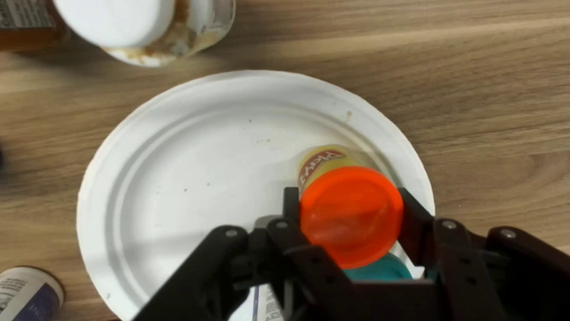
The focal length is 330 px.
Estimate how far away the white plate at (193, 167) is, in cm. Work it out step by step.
Real size ~ 18.7 cm
Opposite edges: (77, 229), (388, 120)
Apparent size = sqrt((388 - 77)**2 + (229 - 120)**2) = 330 px
Depth = focal length * real size / apparent size = 330 * 18.7 / 330 = 18.7 cm
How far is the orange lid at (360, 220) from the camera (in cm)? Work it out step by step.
Real size ~ 4.8 cm
Opposite edges: (314, 181), (391, 246)
Apparent size = sqrt((391 - 314)**2 + (246 - 181)**2) = 101 px
Depth = focal length * real size / apparent size = 330 * 4.8 / 101 = 15.7 cm
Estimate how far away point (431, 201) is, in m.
0.197
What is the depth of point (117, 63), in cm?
17.7
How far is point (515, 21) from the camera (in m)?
0.175
